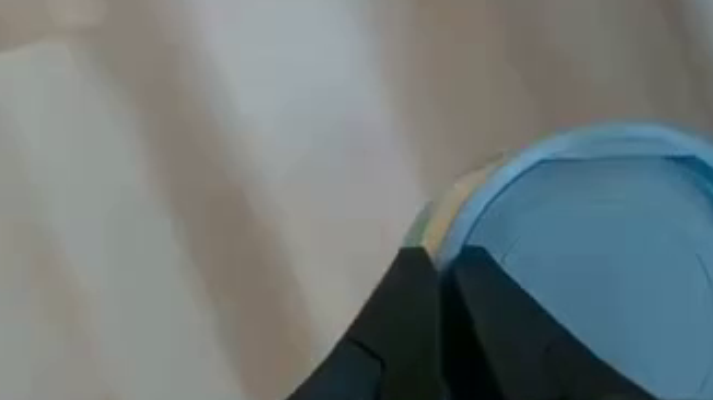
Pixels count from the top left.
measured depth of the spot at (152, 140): 0.28 m
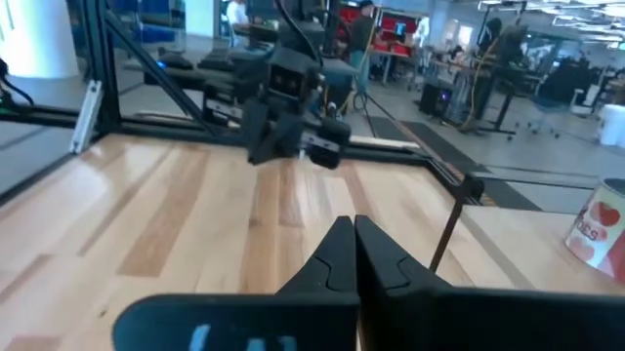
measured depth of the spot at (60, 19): 3.08 m
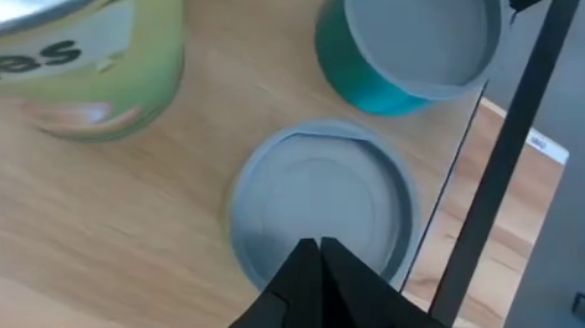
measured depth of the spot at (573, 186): 1.25 m
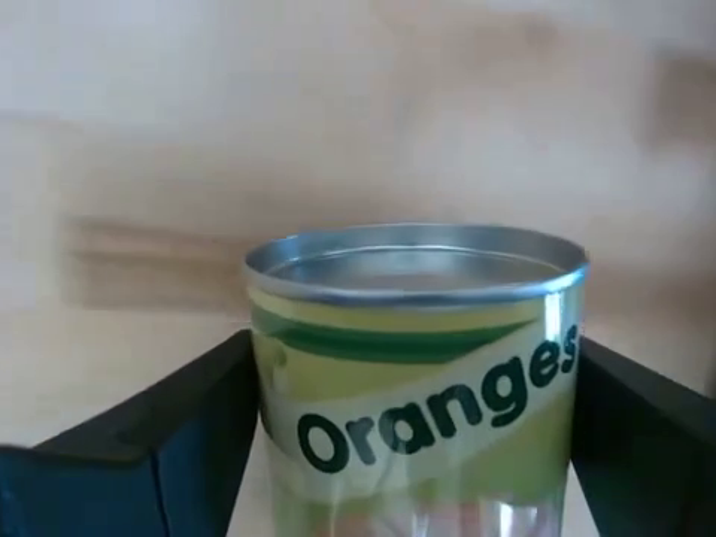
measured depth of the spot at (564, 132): 0.12 m
